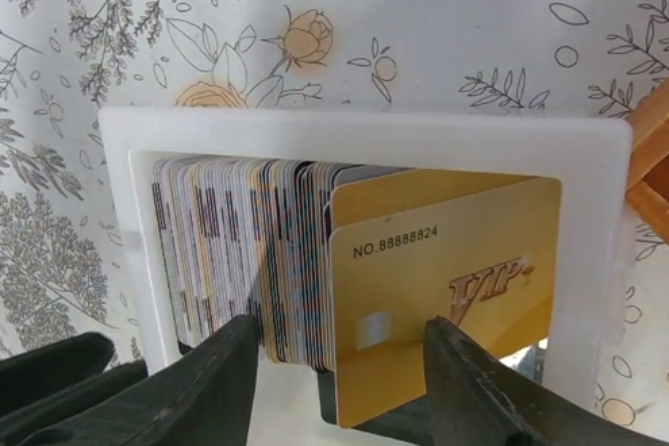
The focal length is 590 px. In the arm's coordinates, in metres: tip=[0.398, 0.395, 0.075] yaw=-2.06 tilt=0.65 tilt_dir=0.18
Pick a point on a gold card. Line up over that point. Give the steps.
Gold card: at (454, 273)
Spot straight below the gripper: (340, 324)
Gap right in the image ≈ 0.026 m
Gap up in the image ≈ 0.014 m
Image right, in the arm's axes = (cos(yaw), sin(yaw)) = (cos(-2.06), sin(-2.06)) = (-0.470, -0.883)
Image up, in the arm's axes = (-sin(yaw), cos(yaw)) = (0.883, -0.470)
Move = gap right · image right + gap up · image up = 0.026 · (-0.470, -0.883) + 0.014 · (0.883, -0.470) = (0.000, -0.030) m
New position = tip + move = (0.398, 0.395) + (0.000, -0.030) = (0.398, 0.365) m
Distance to move = √(0.000² + (-0.030)²) = 0.030 m
Lined up already (within 0.02 m)? 0.030 ≥ 0.02, so no
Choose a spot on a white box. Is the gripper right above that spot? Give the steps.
White box: at (360, 131)
Spot straight below the gripper: (340, 324)
Gap right in the image ≈ 0.010 m
Gap up in the image ≈ 0.051 m
Image right, in the arm's axes = (cos(yaw), sin(yaw)) = (cos(-2.06), sin(-2.06)) = (-0.470, -0.883)
Image up, in the arm's axes = (-sin(yaw), cos(yaw)) = (0.883, -0.470)
Move = gap right · image right + gap up · image up = 0.010 · (-0.470, -0.883) + 0.051 · (0.883, -0.470) = (0.040, -0.033) m
New position = tip + move = (0.398, 0.395) + (0.040, -0.033) = (0.438, 0.362) m
Distance to move = √(0.040² + (-0.033)²) = 0.052 m
Lined up (within 0.02 m)? 0.052 ≥ 0.02, so no
